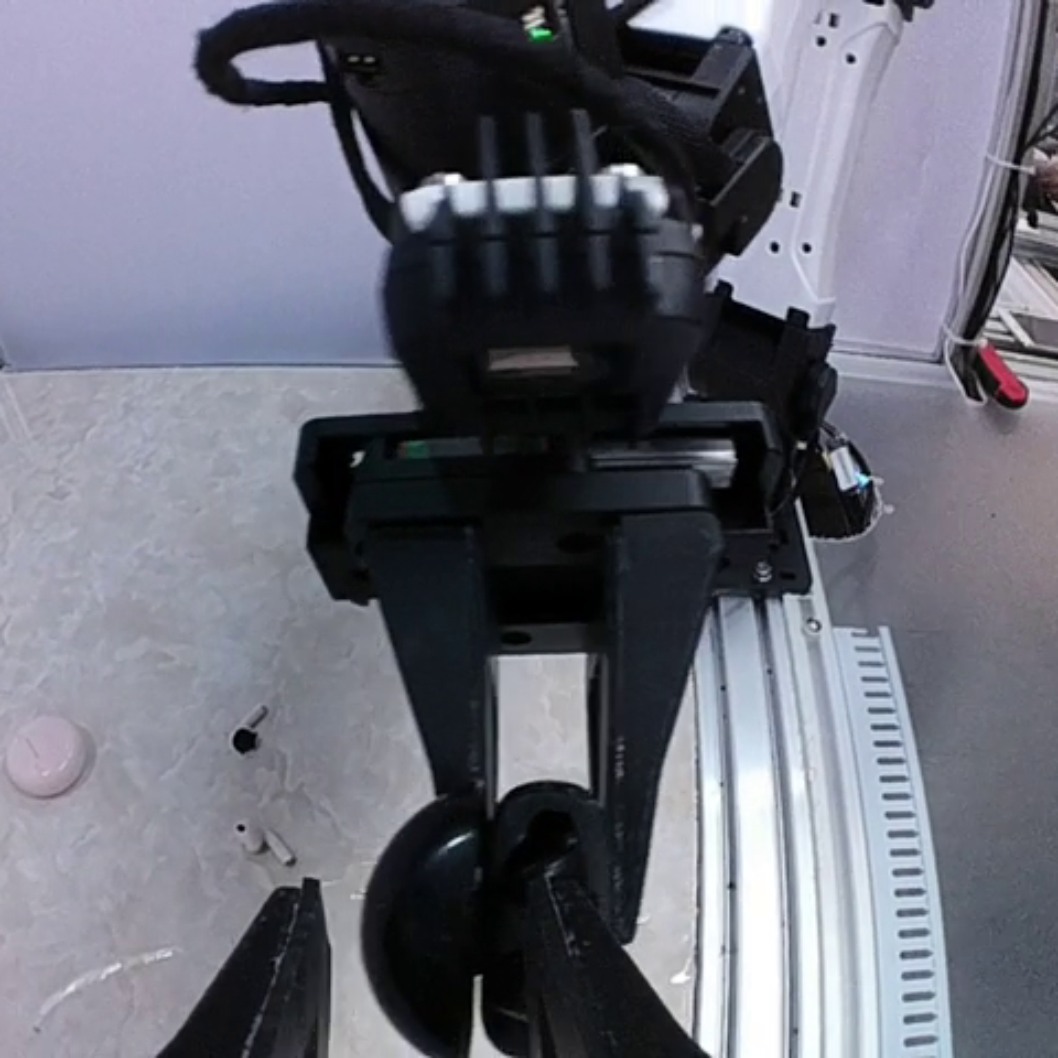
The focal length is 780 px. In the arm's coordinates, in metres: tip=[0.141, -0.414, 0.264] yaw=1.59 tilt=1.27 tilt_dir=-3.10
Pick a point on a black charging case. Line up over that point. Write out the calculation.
Black charging case: at (554, 849)
Going straight down, the gripper lands at: (431, 942)
Offset right in the picture: about 0.020 m
Offset up in the picture: about 0.016 m
Picture right, in the arm's axes = (cos(yaw), sin(yaw)) = (cos(1.59), sin(1.59)) = (-0.019, 1.000)
Picture up, in the arm's axes = (-sin(yaw), cos(yaw)) = (-1.000, -0.019)
Move = offset right * picture right + offset up * picture up = 0.020 * (-0.019, 1.000) + 0.016 * (-1.000, -0.019) = (-0.016, 0.020) m
New position = tip + move = (0.141, -0.414) + (-0.016, 0.020) = (0.125, -0.394) m
Length of the move = sqrt((-0.016)^2 + 0.020^2) = 0.026 m
Lined up before moving (within 0.02 m)? 0.026 >= 0.02, so no
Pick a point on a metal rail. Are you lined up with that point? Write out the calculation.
Metal rail: at (812, 838)
Going straight down, the gripper lands at: (431, 942)
Offset right in the picture: about 0.176 m
Offset up in the picture: about 0.101 m
Picture right, in the arm's axes = (cos(yaw), sin(yaw)) = (cos(1.59), sin(1.59)) = (-0.019, 1.000)
Picture up, in the arm's axes = (-sin(yaw), cos(yaw)) = (-1.000, -0.019)
Move = offset right * picture right + offset up * picture up = 0.176 * (-0.019, 1.000) + 0.101 * (-1.000, -0.019) = (-0.104, 0.174) m
New position = tip + move = (0.141, -0.414) + (-0.104, 0.174) = (0.037, -0.240) m
Length of the move = sqrt((-0.104)^2 + 0.174^2) = 0.203 m
Lined up (within 0.02 m)? 0.203 >= 0.02, so no
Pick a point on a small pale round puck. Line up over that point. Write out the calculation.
Small pale round puck: at (45, 757)
Going straight down, the gripper lands at: (431, 942)
Offset right in the picture: about -0.226 m
Offset up in the picture: about 0.165 m
Picture right, in the arm's axes = (cos(yaw), sin(yaw)) = (cos(1.59), sin(1.59)) = (-0.019, 1.000)
Picture up, in the arm's axes = (-sin(yaw), cos(yaw)) = (-1.000, -0.019)
Move = offset right * picture right + offset up * picture up = -0.226 * (-0.019, 1.000) + 0.165 * (-1.000, -0.019) = (-0.161, -0.229) m
New position = tip + move = (0.141, -0.414) + (-0.161, -0.229) = (-0.020, -0.643) m
Length of the move = sqrt((-0.161)^2 + (-0.229)^2) = 0.280 m
Lined up before moving (within 0.02 m)? 0.280 >= 0.02, so no
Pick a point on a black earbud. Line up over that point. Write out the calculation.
Black earbud: at (245, 730)
Going straight down, the gripper lands at: (431, 942)
Offset right in the picture: about -0.111 m
Offset up in the picture: about 0.188 m
Picture right, in the arm's axes = (cos(yaw), sin(yaw)) = (cos(1.59), sin(1.59)) = (-0.019, 1.000)
Picture up, in the arm's axes = (-sin(yaw), cos(yaw)) = (-1.000, -0.019)
Move = offset right * picture right + offset up * picture up = -0.111 * (-0.019, 1.000) + 0.188 * (-1.000, -0.019) = (-0.186, -0.115) m
New position = tip + move = (0.141, -0.414) + (-0.186, -0.115) = (-0.045, -0.529) m
Length of the move = sqrt((-0.186)^2 + (-0.115)^2) = 0.219 m
Lined up before moving (within 0.02 m)? 0.219 >= 0.02, so no
